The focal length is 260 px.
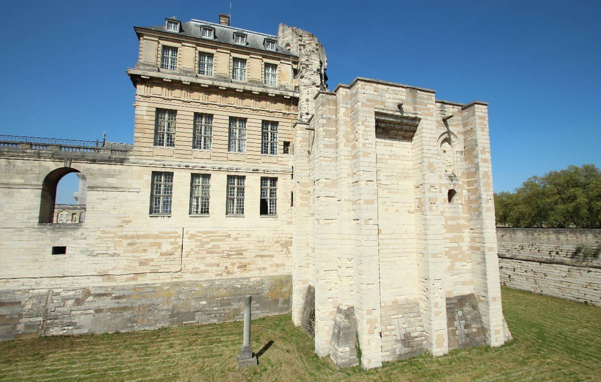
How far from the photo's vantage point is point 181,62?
550 inches

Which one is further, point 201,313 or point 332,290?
point 201,313

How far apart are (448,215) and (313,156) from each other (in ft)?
19.5

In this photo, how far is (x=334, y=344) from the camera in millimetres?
8766

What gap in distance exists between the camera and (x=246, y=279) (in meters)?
13.4

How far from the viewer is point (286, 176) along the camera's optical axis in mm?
14828

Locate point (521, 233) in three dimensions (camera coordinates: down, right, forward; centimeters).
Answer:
(306, 1595, 1912)

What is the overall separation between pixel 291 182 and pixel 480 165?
879cm

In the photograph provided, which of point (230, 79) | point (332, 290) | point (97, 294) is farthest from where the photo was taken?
point (230, 79)

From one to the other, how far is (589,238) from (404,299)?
14.1 m

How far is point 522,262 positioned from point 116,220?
25280mm

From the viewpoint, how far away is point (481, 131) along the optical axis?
35.1 feet

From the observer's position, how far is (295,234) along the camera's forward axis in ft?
41.1

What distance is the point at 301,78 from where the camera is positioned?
15.1 m

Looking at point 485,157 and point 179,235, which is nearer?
point 485,157

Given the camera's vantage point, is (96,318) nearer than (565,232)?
Yes

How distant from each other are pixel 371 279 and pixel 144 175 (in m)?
11.3

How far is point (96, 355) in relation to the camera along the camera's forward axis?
9664 mm

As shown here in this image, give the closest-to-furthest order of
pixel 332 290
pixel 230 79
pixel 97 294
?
pixel 332 290 < pixel 97 294 < pixel 230 79

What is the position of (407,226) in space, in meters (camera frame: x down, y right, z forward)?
(1.32, 4.02, 9.91)

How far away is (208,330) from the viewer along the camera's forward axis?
11727mm

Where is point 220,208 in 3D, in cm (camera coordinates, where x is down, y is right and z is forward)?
(89, -413, 1359)

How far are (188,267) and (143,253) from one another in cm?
212
